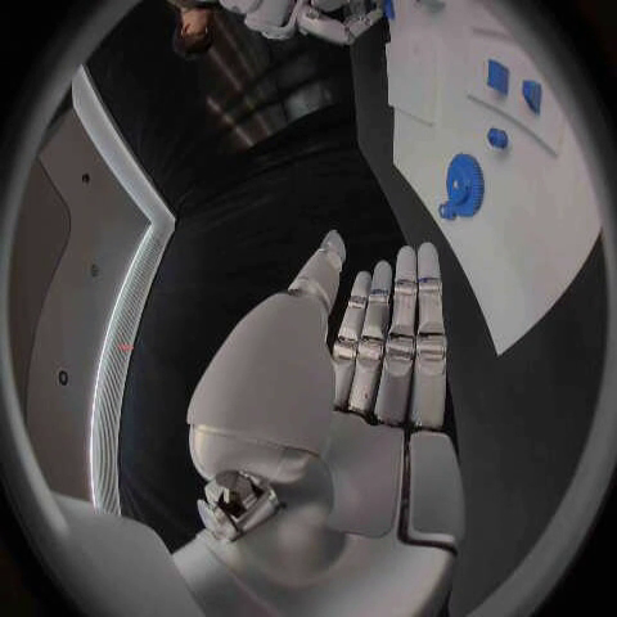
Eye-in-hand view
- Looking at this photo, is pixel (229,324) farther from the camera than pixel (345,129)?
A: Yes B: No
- B
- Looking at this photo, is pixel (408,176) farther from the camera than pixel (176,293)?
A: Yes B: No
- B
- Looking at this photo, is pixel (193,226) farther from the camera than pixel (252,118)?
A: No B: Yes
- B
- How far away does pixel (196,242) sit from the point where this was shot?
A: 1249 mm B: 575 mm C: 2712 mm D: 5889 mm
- A
